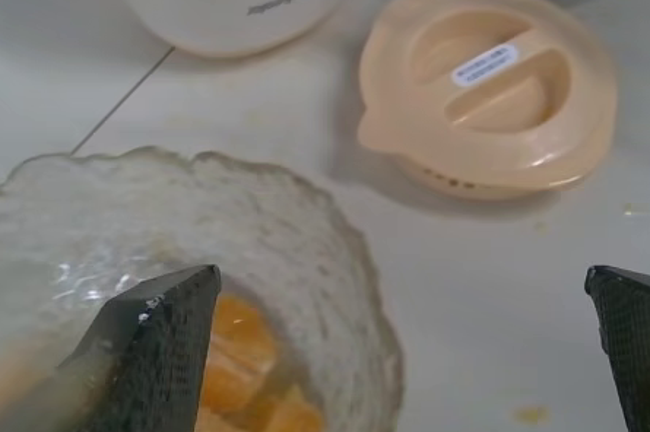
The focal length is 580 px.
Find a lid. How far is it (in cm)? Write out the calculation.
Location: (488, 88)
Opposite edges: (359, 76), (617, 97)
Apparent size = sqrt((617 - 359)^2 + (97 - 76)^2) = 259 px
True size: about 12.7 cm
Depth = focal length * true size / apparent size = 580 * 12.7 / 259 = 28.4 cm
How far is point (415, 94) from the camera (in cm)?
27.4
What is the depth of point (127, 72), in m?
0.32
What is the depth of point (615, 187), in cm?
27.5
